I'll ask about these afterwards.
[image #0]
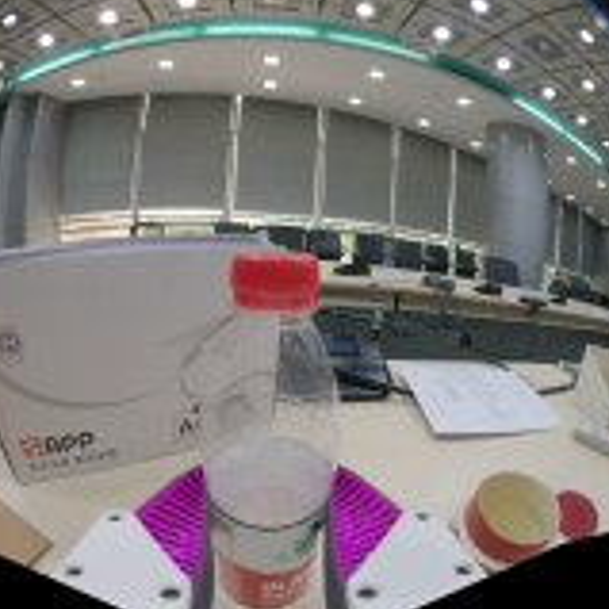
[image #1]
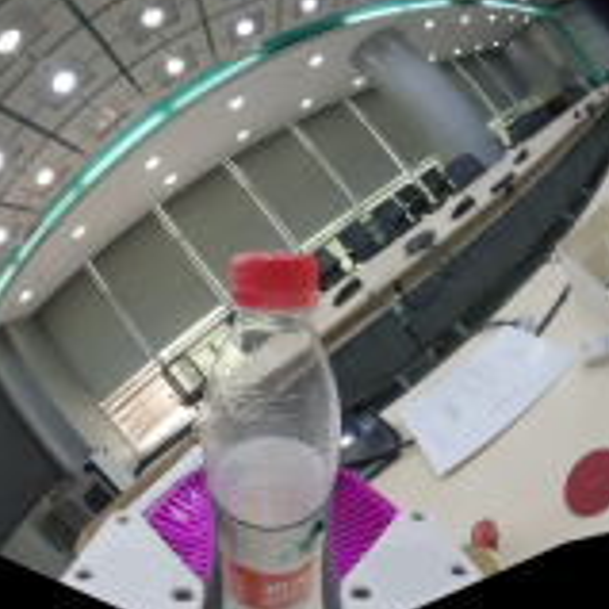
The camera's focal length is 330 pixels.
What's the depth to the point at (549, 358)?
0.43 m.
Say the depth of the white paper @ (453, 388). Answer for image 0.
0.51 m.
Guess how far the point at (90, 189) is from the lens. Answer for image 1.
2.82 m.
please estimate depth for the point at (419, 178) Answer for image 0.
5.41 m.
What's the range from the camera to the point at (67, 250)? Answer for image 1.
3.48 m.
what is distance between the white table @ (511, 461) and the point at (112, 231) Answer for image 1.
5.08 m.
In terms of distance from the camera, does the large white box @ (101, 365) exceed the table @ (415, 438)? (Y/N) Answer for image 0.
N.
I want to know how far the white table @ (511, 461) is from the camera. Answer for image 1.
0.34 m.
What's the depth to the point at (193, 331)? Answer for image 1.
4.84 m.
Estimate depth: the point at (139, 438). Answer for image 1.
4.59 m.
